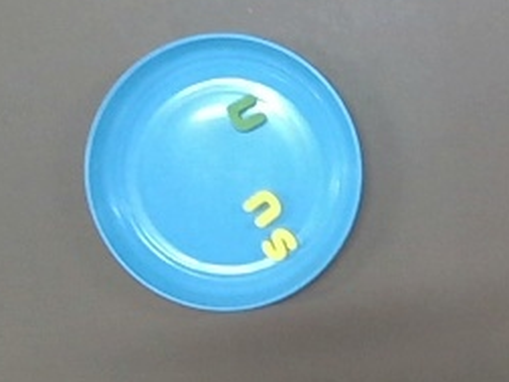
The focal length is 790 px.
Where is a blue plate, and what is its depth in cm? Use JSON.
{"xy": [221, 154], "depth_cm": 57.6}
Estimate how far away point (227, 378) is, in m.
0.591
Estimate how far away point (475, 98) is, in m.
0.576
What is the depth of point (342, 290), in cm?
58.5
